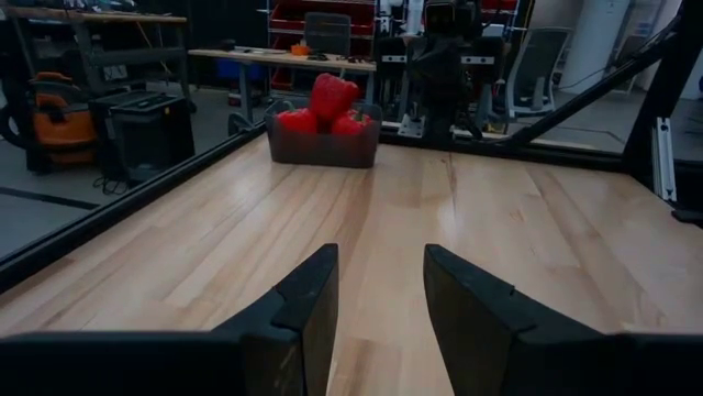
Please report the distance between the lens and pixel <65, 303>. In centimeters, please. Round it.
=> roughly 30 cm
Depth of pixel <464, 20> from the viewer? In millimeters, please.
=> roughly 528 mm
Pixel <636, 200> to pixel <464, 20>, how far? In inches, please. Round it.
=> roughly 16 in
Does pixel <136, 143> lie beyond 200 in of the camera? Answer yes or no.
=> no
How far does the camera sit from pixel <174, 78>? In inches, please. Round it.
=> roughly 151 in
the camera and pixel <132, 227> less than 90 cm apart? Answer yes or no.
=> yes
